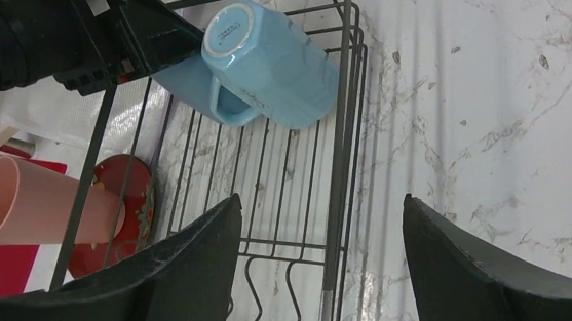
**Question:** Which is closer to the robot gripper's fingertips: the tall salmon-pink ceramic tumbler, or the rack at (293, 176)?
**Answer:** rack

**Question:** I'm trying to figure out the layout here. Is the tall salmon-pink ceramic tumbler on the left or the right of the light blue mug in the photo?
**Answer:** left

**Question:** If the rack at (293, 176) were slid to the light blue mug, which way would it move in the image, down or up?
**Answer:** up

